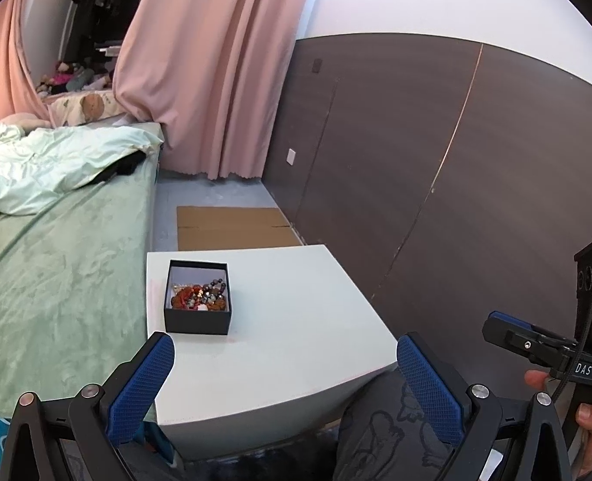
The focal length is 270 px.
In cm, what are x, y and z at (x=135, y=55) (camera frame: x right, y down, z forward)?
(-91.6, -111.0, 107.3)

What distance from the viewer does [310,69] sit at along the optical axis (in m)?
1.376

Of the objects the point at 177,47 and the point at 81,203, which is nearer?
the point at 81,203

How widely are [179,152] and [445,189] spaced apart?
1592 millimetres

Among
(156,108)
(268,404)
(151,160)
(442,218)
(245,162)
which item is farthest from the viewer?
(245,162)

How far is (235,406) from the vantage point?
0.977 feet

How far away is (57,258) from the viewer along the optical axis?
39.0cm

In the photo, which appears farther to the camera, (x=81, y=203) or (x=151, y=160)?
(x=151, y=160)

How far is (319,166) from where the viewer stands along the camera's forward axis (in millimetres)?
1339

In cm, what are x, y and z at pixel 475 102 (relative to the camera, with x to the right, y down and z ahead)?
(52.5, -40.8, 57.3)

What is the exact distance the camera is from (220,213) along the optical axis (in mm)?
1547

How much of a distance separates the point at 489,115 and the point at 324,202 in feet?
2.899

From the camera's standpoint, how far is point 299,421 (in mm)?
442

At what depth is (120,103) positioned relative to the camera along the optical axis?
1184mm

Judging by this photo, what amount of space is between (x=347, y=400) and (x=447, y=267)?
490 mm

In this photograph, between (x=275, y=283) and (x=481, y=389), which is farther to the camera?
(x=275, y=283)

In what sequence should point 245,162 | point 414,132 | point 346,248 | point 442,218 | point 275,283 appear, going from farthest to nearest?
point 245,162, point 346,248, point 414,132, point 442,218, point 275,283

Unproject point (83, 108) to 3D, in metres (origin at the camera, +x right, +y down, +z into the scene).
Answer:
(-1.369, -0.900, 1.172)

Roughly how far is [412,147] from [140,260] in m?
0.870

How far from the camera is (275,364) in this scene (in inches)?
14.77

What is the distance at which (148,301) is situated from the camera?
0.399 m

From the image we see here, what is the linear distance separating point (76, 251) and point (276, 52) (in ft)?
5.398

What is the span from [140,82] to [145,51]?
205 mm
